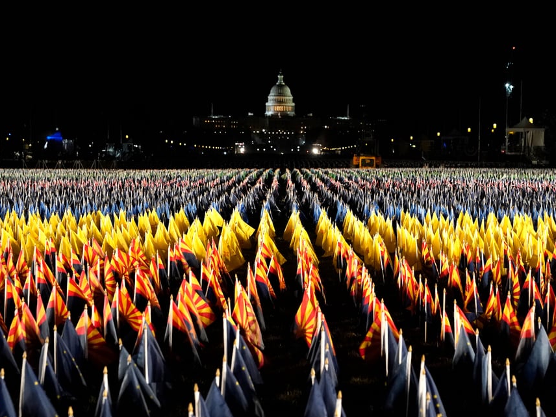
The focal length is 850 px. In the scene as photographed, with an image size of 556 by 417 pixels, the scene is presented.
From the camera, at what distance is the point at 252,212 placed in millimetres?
23866

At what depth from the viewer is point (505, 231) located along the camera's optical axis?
49.8 feet

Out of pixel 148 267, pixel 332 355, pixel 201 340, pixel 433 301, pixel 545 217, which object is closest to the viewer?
pixel 332 355

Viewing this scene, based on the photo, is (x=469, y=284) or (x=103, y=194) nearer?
(x=469, y=284)

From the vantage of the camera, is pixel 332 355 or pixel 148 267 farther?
pixel 148 267

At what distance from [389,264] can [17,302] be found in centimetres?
584

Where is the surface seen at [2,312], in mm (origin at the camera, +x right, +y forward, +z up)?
(-3155, 9816, -1188)

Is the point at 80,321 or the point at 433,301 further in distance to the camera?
the point at 433,301

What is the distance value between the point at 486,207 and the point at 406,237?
737 centimetres

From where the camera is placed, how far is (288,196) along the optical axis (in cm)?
2897

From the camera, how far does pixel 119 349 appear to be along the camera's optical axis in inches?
319

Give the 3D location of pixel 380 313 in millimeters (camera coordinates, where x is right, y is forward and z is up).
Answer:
(929, 7739, -952)

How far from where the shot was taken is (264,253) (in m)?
11.5

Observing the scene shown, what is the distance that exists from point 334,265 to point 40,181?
21.2 m

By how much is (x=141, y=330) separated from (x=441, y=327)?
3.06 meters

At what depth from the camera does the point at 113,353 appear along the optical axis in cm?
787

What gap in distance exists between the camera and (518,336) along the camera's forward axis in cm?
827

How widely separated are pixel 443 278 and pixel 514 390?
6282 millimetres

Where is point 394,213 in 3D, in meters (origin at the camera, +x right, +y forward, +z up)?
(2.82, 20.59, -0.12)

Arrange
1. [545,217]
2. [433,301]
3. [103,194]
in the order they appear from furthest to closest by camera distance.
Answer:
1. [103,194]
2. [545,217]
3. [433,301]

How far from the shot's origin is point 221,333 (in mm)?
9255

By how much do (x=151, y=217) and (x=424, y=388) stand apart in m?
13.6

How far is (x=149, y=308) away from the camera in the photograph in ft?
25.4
